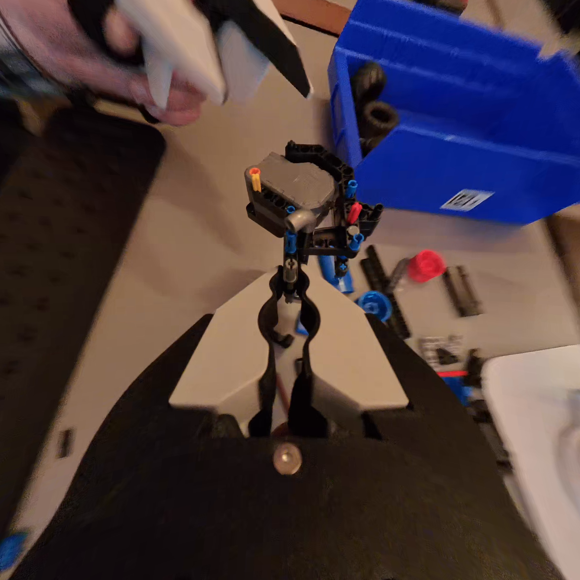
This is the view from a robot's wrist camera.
Query: Which one is more distant from the lens: the lego assembly at <301, 201> or the blue disc at <375, 306>?
Result: The blue disc
Query: Please identify which of the black mat at <62, 235> and the surface at <569, 229> is nearest the camera.
Result: The black mat at <62, 235>
Query: Is the surface at <265, 117> nearer the camera than the surface at <146, 98> is?
Result: No
Query: So which is further, the surface at <377, 210> or the surface at <535, 344>?
Result: The surface at <535, 344>
Query: The surface at <122, 384> is how far from the camera? No need to be exact.
Result: 0.18 m
Query: In the actual world, the blue disc at <375, 306> is how far from the lego assembly at <301, 201>? No need to be exact.
Result: 0.14 m
Query: Find the distance between the surface at <188, 336> and the camera. No need to be exact.
Result: 0.08 m
